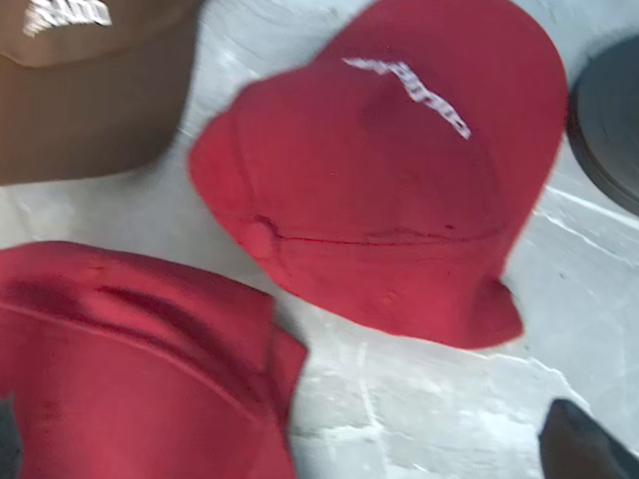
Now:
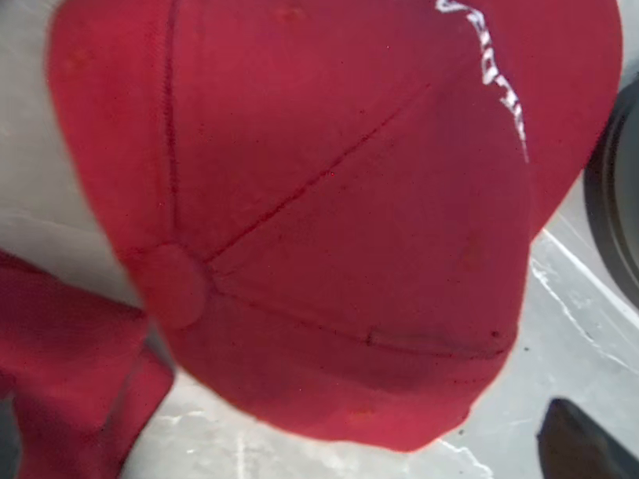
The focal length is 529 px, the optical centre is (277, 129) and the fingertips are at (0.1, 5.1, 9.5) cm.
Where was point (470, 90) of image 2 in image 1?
[396, 106]
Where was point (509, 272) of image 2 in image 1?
[452, 192]
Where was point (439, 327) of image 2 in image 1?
[405, 225]
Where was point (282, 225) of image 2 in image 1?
[304, 197]
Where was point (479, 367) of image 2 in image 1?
[446, 248]
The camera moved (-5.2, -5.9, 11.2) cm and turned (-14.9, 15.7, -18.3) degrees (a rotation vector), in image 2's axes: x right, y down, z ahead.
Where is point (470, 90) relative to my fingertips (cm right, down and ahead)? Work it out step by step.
Match in image 1: (396, 106)
Lens distortion: small
With the camera's turn undone = (396, 106) rotated by (14.9, -15.7, 18.3) degrees = (276, -16)
Parallax in x = 276 − 470 = -194 px
Pixels from centre = 276 − 277 = -1 px
Depth = (focal length × move right − pixels from centre × move ahead) ÷ parallax = (529 × (-5.2) − (-1) × 11.2) ÷ (-194) = (-2750.8 − (-11.2)) ÷ (-194) = -2739.6 ÷ (-194) = 14.1 cm
Right of the camera = (x − centre x) × depth ÷ focal length = (470 − 277) × 14.1 ÷ 529 = 5.1 cm
Down from the camera = (y − centre y) × depth ÷ focal length = (90 − 129) × 14.1 ÷ 529 = -1.0 cm
From the fingertips = (right, down, depth) − fingertips = (5.1, -1.0, 14.1) − (0.1, 5.1, 9.5) = (5.0, -6.1, 4.6) cm
Is that point where the fingertips would close? no
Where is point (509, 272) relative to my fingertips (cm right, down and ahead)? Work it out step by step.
Match in image 1: (452, 192)
Lens distortion: small
With the camera's turn undone = (452, 192) rotated by (14.9, -15.7, 18.3) degrees = (297, 82)
Parallax in x = 297 − 509 = -212 px
Pixels from centre = 297 − 277 = 20 px
Depth = (focal length × move right − pixels from centre × move ahead) ÷ parallax = (529 × (-5.2) − 20 × 11.2) ÷ (-212) = (-2750.8 − 224) ÷ (-212) = -2974.8 ÷ (-212) = 14.0 cm
Right of the camera ≈ 6.2 cm
Down from the camera ≈ 3.6 cm
From the fingertips = (right, down, depth) − fingertips = (6.2, 3.6, 14.0) − (0.1, 5.1, 9.5) = (6.1, -1.5, 4.5) cm
Is that point where the fingertips would close? no
